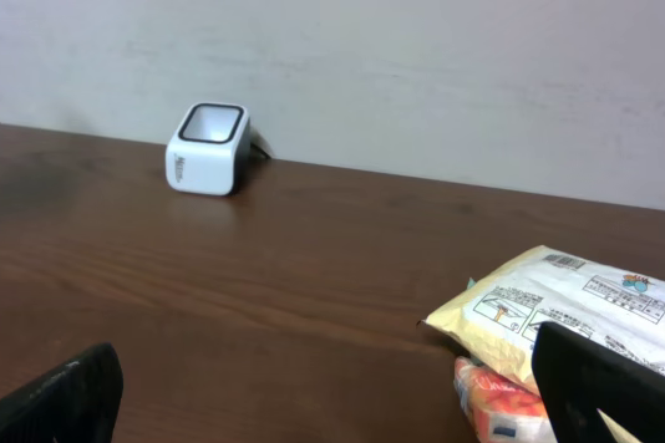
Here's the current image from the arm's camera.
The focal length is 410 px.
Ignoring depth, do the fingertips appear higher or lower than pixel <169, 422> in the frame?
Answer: higher
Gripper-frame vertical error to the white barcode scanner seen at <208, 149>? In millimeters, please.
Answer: down: 53 millimeters
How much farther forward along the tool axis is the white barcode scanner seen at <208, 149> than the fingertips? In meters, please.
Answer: 0.414 meters
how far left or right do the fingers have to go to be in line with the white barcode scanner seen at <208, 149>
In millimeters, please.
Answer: left: 135 millimeters
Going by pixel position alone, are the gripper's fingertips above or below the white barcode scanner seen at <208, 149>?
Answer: below
